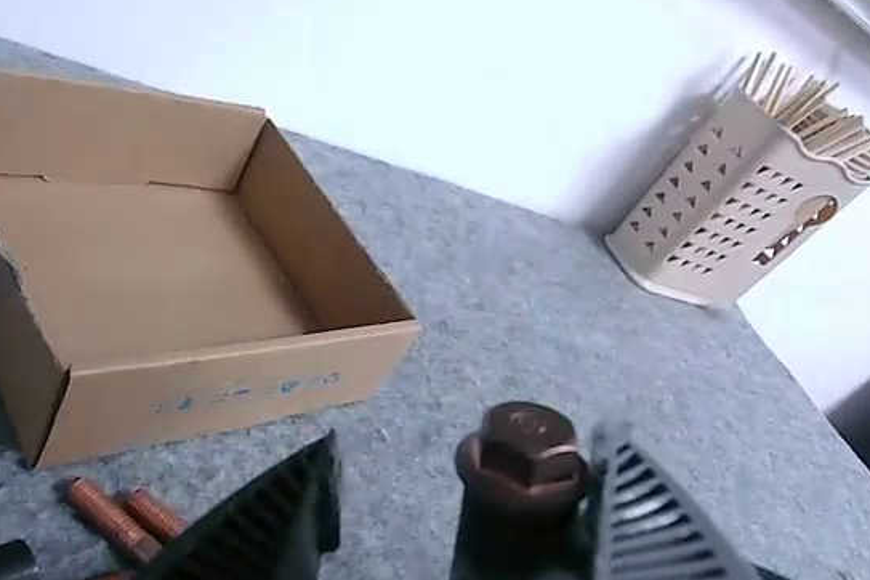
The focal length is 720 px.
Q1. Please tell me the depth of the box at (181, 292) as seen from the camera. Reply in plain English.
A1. Measured from the camera, the box at (181, 292) is 12.7 inches away.

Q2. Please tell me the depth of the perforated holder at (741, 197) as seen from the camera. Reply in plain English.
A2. Measured from the camera, the perforated holder at (741, 197) is 22.4 inches away.

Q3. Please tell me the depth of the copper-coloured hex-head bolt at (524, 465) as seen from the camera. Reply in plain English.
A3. Measured from the camera, the copper-coloured hex-head bolt at (524, 465) is 4.5 inches away.

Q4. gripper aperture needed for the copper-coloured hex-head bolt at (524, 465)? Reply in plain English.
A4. Side to side, the width of the copper-coloured hex-head bolt at (524, 465) is about 0.8 inches.

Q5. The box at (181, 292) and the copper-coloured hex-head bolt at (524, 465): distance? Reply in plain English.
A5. The actual distance between the box at (181, 292) and the copper-coloured hex-head bolt at (524, 465) is close to 9.4 inches.

